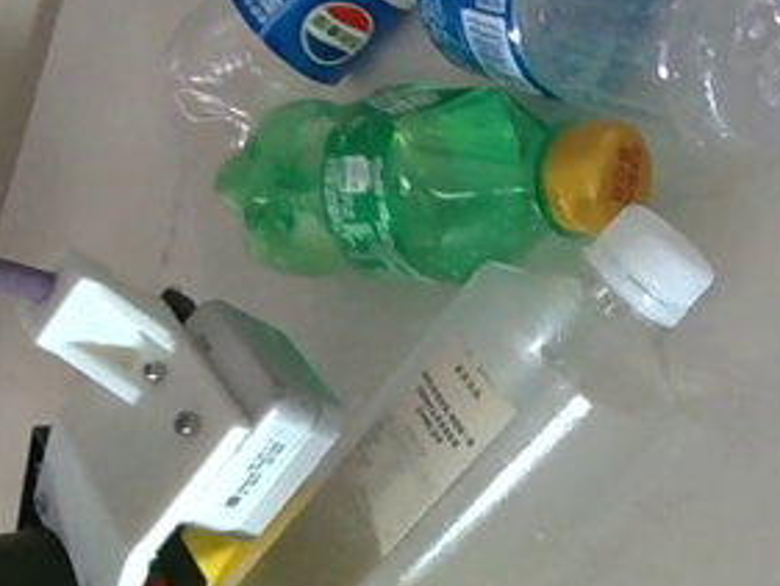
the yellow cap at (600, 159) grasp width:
2.8 cm.
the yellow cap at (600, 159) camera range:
28.3 cm.
